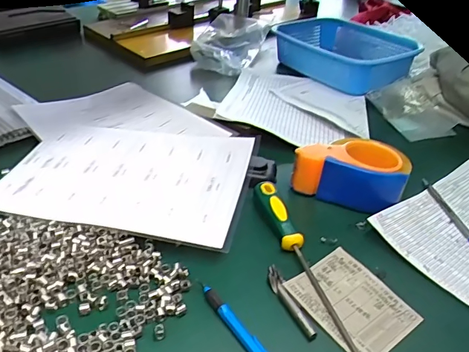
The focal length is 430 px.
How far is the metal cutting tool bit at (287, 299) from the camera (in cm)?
42.4
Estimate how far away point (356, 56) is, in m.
0.89
